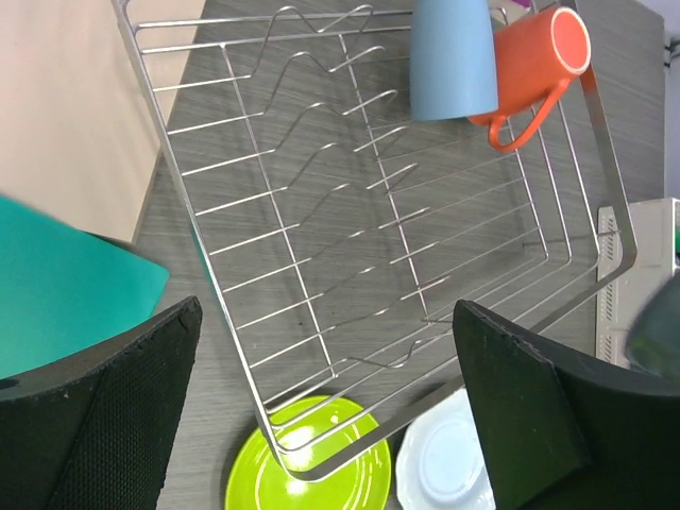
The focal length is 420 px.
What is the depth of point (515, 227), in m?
0.49
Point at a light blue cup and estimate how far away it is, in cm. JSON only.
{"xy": [452, 34], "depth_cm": 33.3}
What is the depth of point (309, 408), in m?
0.32
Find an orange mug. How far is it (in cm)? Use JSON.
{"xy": [544, 48], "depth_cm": 34.5}
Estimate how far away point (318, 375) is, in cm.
37.5
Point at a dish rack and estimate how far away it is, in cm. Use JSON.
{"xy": [345, 218], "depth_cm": 39.5}
